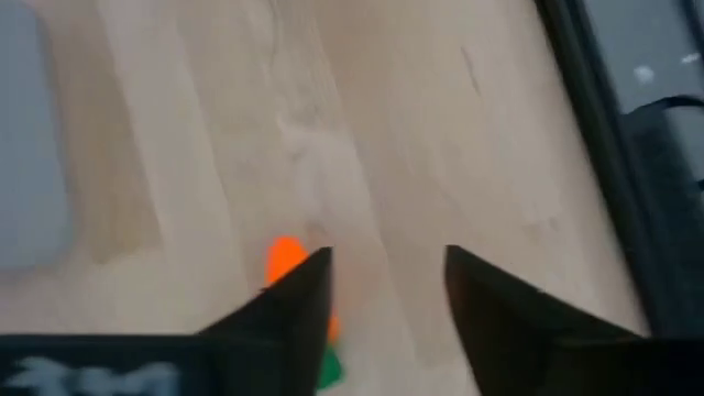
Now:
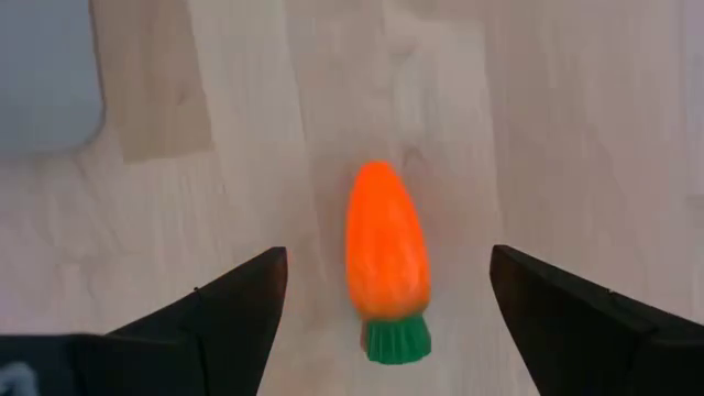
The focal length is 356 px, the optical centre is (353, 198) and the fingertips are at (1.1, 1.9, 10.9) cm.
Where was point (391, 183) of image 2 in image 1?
[299, 249]
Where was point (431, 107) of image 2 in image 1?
[323, 190]
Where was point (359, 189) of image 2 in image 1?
[275, 257]
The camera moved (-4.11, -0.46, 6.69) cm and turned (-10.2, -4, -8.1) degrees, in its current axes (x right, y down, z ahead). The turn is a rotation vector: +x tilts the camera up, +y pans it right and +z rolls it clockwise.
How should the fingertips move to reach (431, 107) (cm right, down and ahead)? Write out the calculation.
Same point in image 1: (323, 190)
Lens distortion: small
Without the rotation = (323, 190) rotated by (10.2, 4, 8.1) degrees = (354, 123)
Disparity in x = 354 - 431 = -77 px
Pixels from centre = 354 - 353 = 1 px
Depth = (focal length * move right - pixels from centre * move ahead) / disparity = (356 * (-4.11) - 1 * 6.69) / (-77) = (-1463.16 - 6.69) / (-77) = -1469.85 / (-77) = 19.1 cm
Right of the camera = (x - centre x) * depth / focal length = (431 - 353) * 19.1 / 356 = 4.2 cm
Down from the camera = (y - centre y) * depth / focal length = (107 - 198) * 19.1 / 356 = -4.9 cm
Offset = (right, down, depth) - fingertips = (4.2, -4.9, 19.1) - (1.1, 1.9, 10.9) = (3.1, -6.8, 8.2) cm
Would the fingertips close on that exact spot? no
